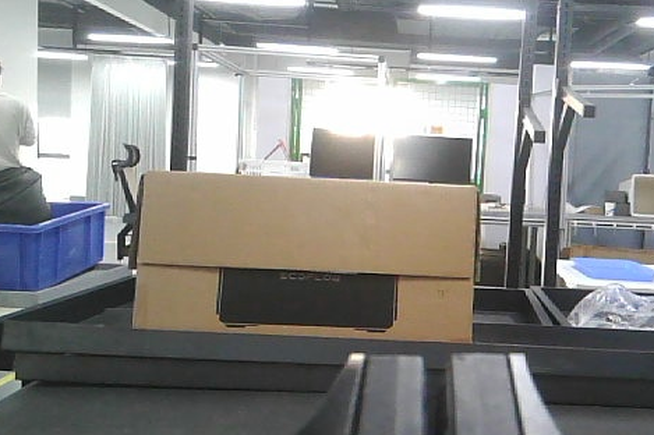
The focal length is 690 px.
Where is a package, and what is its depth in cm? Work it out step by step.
Position in the image: (241, 254)
Edge pixels: (138, 249), (472, 264)
Span in pixels = sqrt((472 - 138)^2 + (264 - 249)^2) = 334 px
Actual span ≈ 45.7 cm
Depth = focal length * actual span / span in pixels = 690 * 45.7 / 334 = 94.4 cm
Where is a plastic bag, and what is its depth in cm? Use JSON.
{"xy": [611, 307], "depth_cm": 173.4}
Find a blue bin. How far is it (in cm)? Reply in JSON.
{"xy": [35, 255], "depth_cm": 160.6}
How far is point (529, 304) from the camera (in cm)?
183.0
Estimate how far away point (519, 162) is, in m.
2.006
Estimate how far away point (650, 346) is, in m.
1.195
